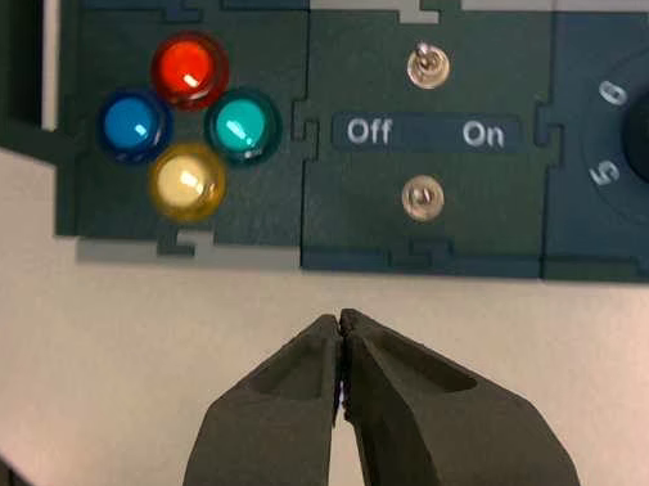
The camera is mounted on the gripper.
To group a napkin with the bottom switch, which side of the photo, left or right, should it be placed on?
1: left
2: right
2
If this photo were printed across a two-page spread, which page would the bottom switch be on, left or right?
1: right
2: left
1
